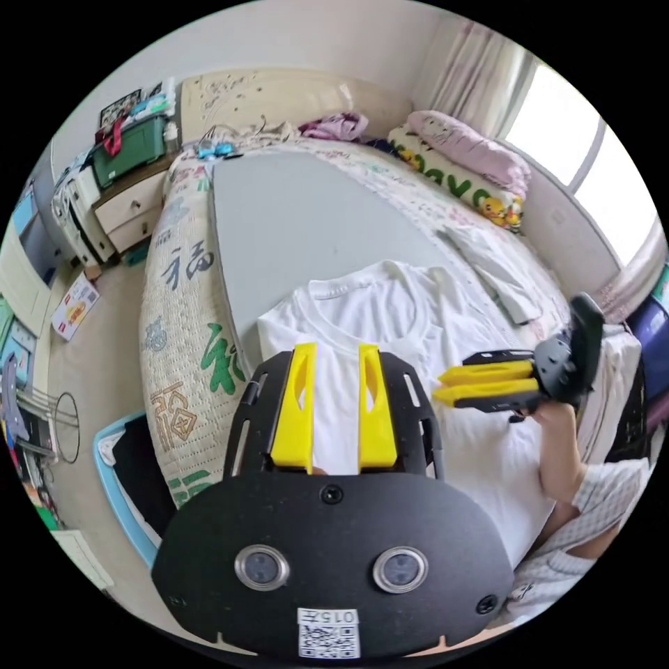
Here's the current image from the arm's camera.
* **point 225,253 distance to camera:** 30.1 cm
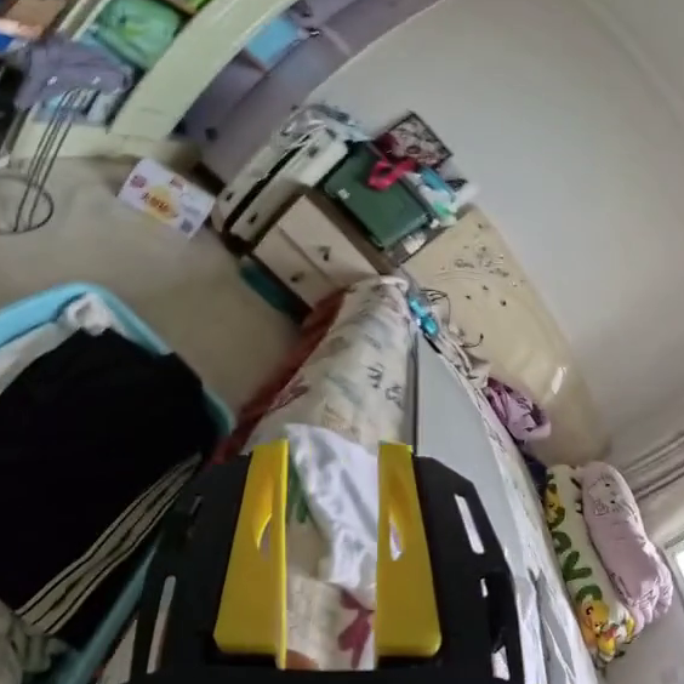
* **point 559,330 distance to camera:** 210.4 cm
